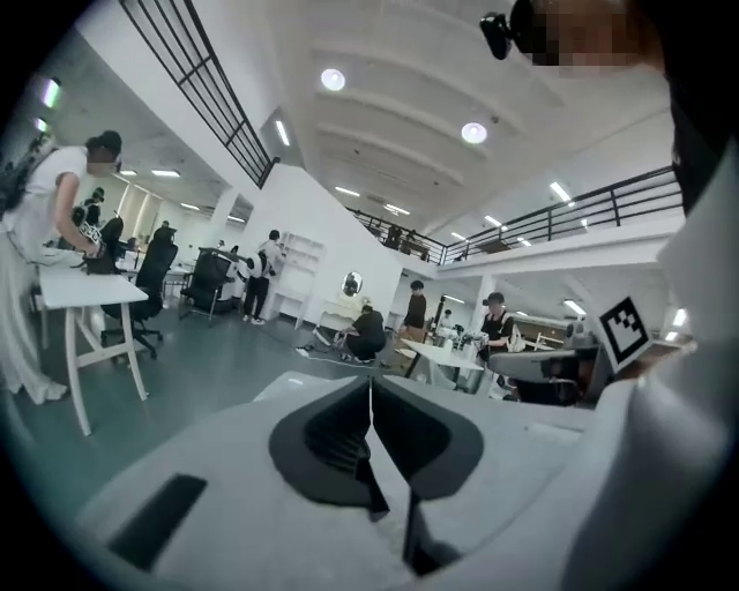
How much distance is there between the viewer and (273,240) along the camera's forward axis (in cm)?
338.0

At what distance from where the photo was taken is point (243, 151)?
269.4cm

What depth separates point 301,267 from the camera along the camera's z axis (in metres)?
3.703

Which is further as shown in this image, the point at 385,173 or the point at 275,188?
the point at 385,173

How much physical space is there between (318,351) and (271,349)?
29.09 inches

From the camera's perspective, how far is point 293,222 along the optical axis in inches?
145.83

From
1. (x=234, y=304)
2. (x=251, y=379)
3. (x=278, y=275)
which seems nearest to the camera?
(x=251, y=379)

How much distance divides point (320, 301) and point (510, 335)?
11.635 feet

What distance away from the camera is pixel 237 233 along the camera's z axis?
4.751 metres

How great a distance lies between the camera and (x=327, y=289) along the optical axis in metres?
3.890

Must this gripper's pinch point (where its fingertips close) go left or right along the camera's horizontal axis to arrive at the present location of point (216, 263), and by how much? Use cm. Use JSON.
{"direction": "left", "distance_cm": 242.4}

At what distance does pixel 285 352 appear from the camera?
2238mm

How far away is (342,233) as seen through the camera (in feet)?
12.832

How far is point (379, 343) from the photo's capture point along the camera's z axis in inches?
114.80

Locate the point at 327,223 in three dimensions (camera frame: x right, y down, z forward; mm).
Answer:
(-1002, -1580, 3835)

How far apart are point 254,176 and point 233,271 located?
2.821m

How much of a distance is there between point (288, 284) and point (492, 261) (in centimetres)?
457.1

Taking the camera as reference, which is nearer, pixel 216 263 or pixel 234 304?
pixel 216 263

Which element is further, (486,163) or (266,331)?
(486,163)

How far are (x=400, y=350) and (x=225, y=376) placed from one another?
217.7cm

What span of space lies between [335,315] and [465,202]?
19.162 ft

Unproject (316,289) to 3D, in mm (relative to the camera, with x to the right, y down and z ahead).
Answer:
(-1212, -44, 3843)

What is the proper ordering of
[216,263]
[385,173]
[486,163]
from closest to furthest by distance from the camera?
1. [216,263]
2. [486,163]
3. [385,173]

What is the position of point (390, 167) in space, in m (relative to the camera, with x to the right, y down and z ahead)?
(0.793, -4.800, 5.922)

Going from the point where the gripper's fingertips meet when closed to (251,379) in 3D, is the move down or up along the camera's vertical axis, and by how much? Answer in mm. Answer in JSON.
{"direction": "down", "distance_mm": 814}

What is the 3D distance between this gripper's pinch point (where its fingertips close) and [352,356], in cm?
307.1

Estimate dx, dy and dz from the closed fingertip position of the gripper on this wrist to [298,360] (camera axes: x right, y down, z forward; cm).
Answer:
(-97.7, 88.7, 204.5)
